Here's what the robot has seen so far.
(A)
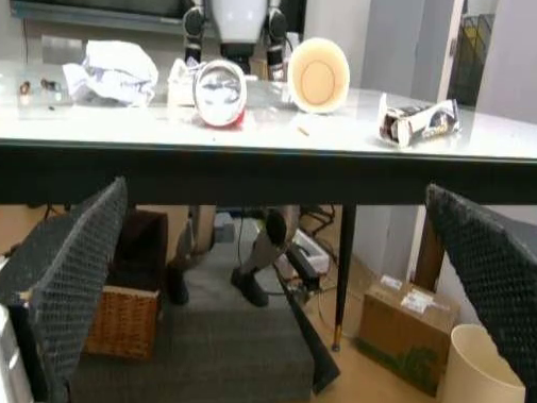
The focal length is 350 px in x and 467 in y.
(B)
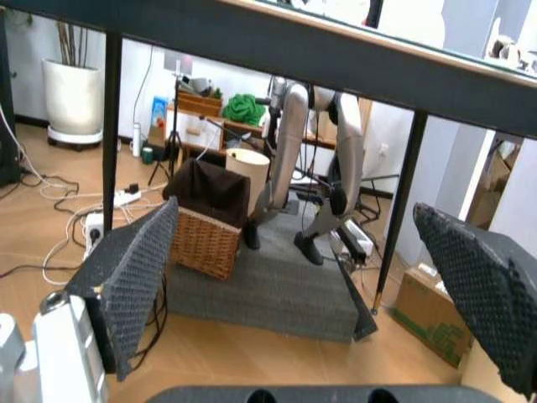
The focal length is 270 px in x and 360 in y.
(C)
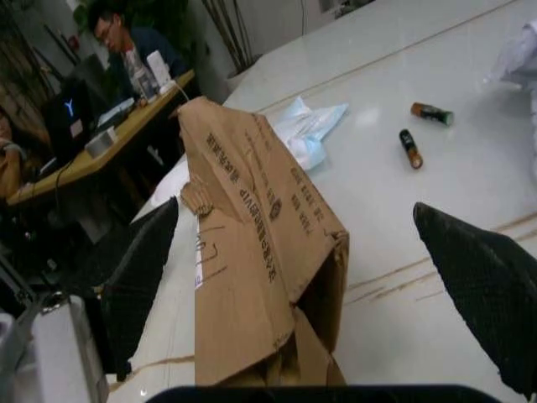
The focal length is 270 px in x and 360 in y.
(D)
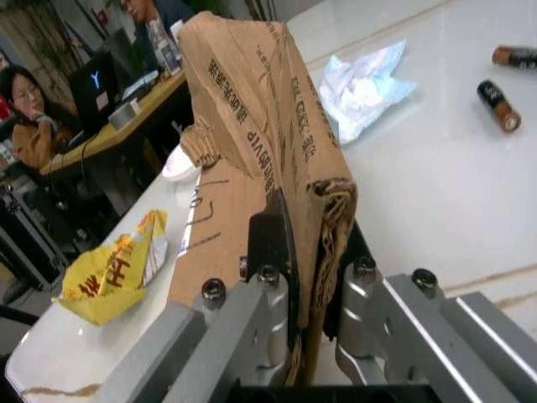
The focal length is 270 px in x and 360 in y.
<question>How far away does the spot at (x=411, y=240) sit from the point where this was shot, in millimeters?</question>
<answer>147 mm</answer>
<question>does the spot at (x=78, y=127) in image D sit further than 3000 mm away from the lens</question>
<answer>no</answer>
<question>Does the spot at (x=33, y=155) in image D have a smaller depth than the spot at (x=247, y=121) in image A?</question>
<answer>no</answer>
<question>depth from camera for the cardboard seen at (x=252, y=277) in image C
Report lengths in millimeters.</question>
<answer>187 mm</answer>
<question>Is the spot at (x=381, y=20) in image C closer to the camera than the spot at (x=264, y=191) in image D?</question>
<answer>no</answer>
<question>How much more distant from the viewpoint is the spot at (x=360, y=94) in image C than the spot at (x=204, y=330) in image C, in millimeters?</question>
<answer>192 mm</answer>
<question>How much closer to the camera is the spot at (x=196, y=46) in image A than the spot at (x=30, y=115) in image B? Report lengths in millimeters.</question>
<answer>1343 mm</answer>
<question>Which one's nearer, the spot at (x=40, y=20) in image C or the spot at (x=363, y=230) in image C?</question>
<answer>the spot at (x=363, y=230) in image C</answer>
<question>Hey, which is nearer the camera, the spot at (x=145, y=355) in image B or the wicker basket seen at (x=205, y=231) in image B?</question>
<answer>the spot at (x=145, y=355) in image B</answer>
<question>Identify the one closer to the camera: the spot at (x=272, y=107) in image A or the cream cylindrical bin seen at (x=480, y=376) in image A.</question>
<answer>the spot at (x=272, y=107) in image A</answer>
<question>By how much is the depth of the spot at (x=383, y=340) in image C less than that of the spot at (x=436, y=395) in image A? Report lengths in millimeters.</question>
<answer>1121 mm</answer>
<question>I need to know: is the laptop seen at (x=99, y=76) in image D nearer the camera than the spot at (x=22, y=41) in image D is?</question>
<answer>yes</answer>
